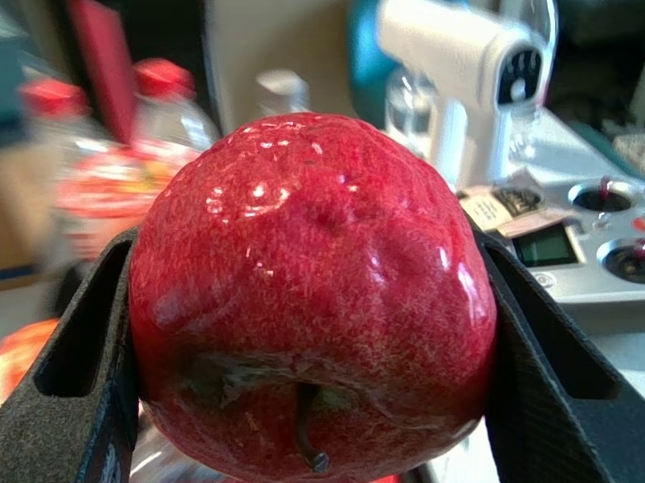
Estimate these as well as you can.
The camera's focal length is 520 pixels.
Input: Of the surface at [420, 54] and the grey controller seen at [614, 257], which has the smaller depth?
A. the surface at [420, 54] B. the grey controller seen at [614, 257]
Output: B.
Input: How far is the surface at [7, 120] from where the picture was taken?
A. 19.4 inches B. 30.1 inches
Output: A.
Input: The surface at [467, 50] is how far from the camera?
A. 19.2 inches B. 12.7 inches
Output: A.
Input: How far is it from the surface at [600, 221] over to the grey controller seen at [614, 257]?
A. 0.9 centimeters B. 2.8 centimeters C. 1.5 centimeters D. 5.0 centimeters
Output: D.
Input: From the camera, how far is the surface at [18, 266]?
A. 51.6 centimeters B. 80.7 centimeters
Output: A.
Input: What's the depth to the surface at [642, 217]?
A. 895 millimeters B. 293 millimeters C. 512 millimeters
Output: C.
